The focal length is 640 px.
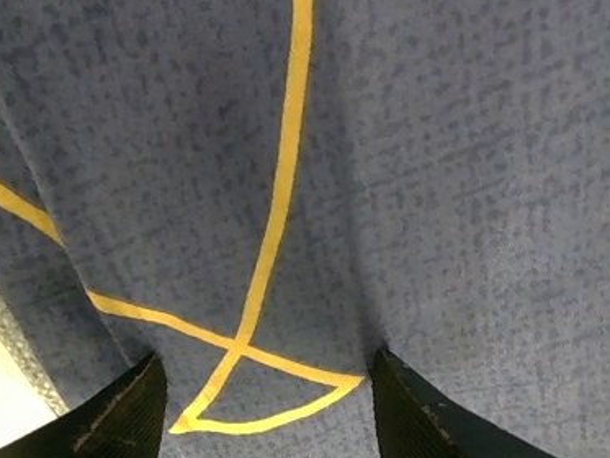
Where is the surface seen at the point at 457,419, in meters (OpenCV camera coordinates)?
(0.023, 0.030, 0.097)

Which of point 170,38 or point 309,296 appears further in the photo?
point 309,296

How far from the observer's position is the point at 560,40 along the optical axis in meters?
0.106

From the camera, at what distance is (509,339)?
139 millimetres

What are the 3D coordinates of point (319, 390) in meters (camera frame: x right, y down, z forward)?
(0.003, 0.037, 0.144)

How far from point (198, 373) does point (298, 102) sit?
0.065m

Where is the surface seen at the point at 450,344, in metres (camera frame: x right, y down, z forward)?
(0.032, 0.025, 0.139)

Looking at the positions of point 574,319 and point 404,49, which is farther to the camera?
point 574,319

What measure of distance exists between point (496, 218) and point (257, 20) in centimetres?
5.7

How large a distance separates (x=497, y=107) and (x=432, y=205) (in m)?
0.020

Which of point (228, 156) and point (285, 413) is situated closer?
point (228, 156)

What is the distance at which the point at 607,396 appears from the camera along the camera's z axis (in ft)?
0.494

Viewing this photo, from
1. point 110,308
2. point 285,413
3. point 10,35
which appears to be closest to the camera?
point 10,35

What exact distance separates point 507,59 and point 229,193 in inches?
2.03

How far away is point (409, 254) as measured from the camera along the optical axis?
12.5 centimetres

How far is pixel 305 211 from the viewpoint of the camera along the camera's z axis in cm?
11.7

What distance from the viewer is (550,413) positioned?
6.03 inches

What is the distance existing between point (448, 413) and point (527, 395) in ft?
0.190

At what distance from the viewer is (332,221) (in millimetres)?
119

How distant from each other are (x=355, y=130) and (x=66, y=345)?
0.252 feet

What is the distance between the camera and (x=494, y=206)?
0.121 m

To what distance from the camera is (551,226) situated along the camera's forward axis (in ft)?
0.409

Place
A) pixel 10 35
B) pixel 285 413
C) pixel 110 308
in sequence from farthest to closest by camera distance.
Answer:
pixel 285 413, pixel 110 308, pixel 10 35
